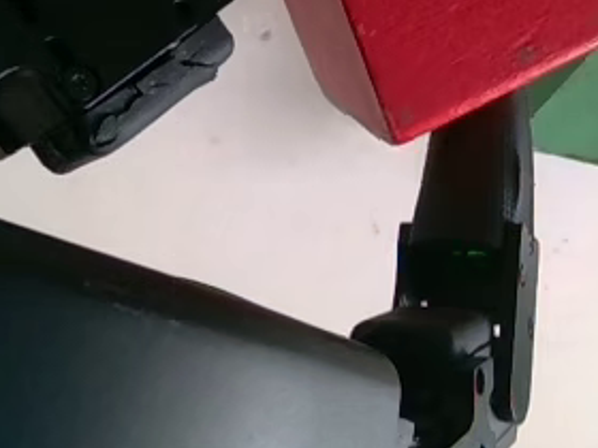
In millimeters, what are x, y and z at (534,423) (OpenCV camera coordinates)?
(150, 126, 540)

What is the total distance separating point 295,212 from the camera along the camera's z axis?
0.332m

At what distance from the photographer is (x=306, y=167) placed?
0.312 meters

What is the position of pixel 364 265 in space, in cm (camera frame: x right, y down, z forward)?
(2.8, 1.8, 36.7)

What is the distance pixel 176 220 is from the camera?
1.064 feet

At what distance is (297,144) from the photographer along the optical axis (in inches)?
11.90

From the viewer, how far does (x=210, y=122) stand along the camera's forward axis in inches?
11.32

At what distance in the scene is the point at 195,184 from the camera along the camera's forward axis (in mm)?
311

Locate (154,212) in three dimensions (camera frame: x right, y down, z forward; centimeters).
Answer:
(-5.4, -0.5, 31.9)

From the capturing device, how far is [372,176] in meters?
0.322

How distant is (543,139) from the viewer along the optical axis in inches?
10.00

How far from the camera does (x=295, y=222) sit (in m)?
0.337

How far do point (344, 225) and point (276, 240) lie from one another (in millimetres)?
28
